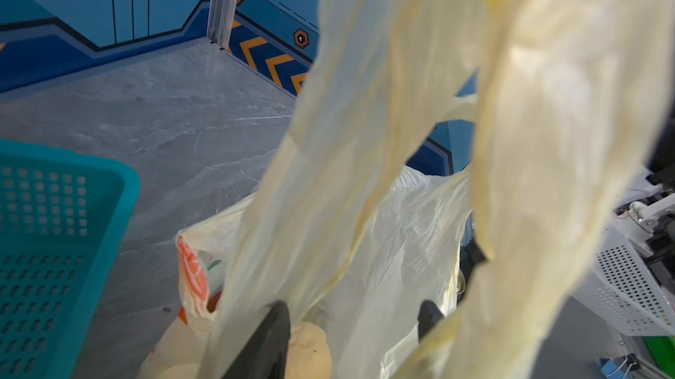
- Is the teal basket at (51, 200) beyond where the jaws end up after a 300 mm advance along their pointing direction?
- no
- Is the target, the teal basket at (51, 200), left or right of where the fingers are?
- left
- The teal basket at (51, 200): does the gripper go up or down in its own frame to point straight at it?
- down
